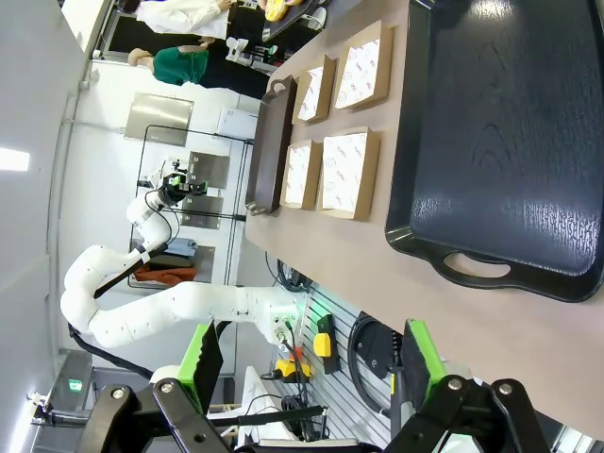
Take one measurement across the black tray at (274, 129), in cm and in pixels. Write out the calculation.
Real size ≈ 39.7 cm
Edge pixels: (259, 214), (282, 80)
Size in pixels = √((282 − 259)² + (214 − 80)²) = 136 px
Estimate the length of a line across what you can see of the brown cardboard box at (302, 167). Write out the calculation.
Real size ≈ 14.5 cm
Edge pixels: (297, 207), (306, 141)
Size in pixels = √((306 − 297)² + (207 − 141)²) = 67 px
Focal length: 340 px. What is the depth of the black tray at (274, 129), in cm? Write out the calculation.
Distance = focal length × real size / size in pixels = 340 × 39.7 / 136 = 99.3 cm
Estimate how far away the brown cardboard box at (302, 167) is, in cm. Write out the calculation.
Distance = focal length × real size / size in pixels = 340 × 14.5 / 67 = 73.6 cm
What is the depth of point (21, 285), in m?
2.29
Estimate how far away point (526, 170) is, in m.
0.28
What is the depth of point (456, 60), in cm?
36.0
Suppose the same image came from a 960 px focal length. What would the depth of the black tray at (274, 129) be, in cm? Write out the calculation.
Distance = focal length × real size / size in pixels = 960 × 39.7 / 136 = 280.2 cm
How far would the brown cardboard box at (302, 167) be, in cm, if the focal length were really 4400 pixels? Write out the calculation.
Distance = focal length × real size / size in pixels = 4400 × 14.5 / 67 = 952.2 cm
